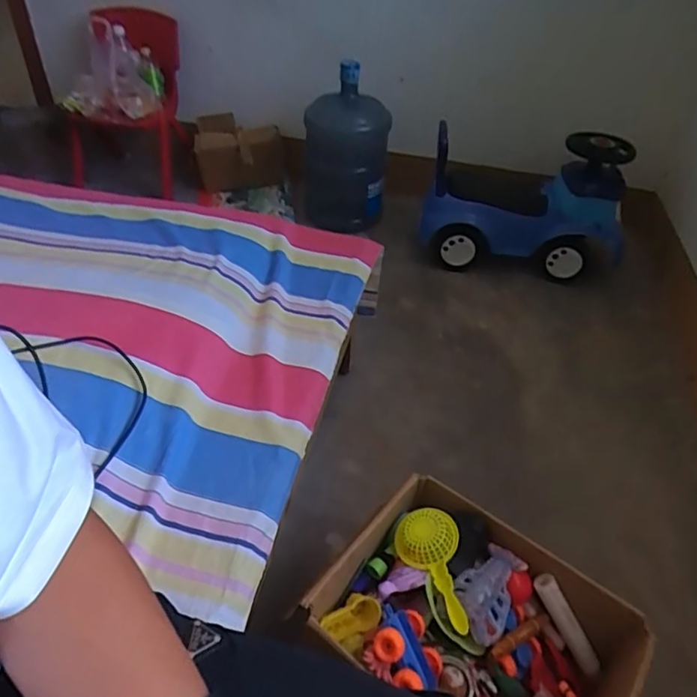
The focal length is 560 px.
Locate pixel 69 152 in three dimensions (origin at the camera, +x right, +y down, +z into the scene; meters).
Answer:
(-0.879, -0.617, 1.748)

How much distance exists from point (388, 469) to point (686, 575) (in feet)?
1.882

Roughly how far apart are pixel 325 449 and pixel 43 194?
0.766 metres

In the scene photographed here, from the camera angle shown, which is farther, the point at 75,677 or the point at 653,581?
the point at 653,581

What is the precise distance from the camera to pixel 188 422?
0.730 meters

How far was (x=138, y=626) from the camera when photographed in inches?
12.70

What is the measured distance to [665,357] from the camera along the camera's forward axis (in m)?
1.309

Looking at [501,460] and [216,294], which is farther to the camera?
[501,460]

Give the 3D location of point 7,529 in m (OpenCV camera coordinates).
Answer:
(-0.186, 0.099, 0.303)

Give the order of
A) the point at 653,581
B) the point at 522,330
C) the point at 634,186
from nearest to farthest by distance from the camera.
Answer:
1. the point at 653,581
2. the point at 522,330
3. the point at 634,186

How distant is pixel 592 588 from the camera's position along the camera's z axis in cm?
70.6

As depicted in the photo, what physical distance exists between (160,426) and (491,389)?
0.809m

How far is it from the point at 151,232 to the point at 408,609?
763mm

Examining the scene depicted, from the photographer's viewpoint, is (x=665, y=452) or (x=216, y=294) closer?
(x=216, y=294)

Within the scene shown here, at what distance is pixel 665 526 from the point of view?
1.061 meters

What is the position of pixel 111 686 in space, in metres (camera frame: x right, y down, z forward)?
(-0.130, 0.185, 0.304)

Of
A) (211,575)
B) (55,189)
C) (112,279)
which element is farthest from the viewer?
(55,189)

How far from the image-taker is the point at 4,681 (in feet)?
1.053

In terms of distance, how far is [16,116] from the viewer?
172.9 centimetres

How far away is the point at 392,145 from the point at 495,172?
48.9 centimetres

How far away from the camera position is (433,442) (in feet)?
3.856

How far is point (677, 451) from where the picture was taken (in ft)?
3.691

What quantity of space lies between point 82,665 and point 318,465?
0.791 metres
